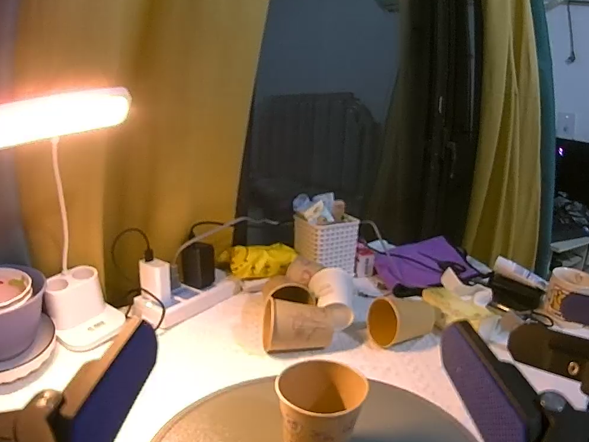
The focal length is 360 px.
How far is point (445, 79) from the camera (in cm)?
113.6
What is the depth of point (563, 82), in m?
1.582
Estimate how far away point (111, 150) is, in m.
0.451
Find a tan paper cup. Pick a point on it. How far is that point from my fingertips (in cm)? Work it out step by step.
Where the fingertips would meet: at (296, 320), depth ≈ 13.1 cm
Tan paper cup: at (395, 321), depth ≈ 46.9 cm
Ahead = object depth - fingertip depth = 46.9 - 13.1 = 33.8 cm
Right of the fingertips ≈ 13.4 cm
Down from the fingertips ≈ 9.5 cm
Total distance = √(ahead² + right² + down²) = √(33.8² + 13.4² + 9.5²) = 37.6 cm
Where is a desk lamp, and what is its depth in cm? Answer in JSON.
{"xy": [79, 313], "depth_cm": 42.3}
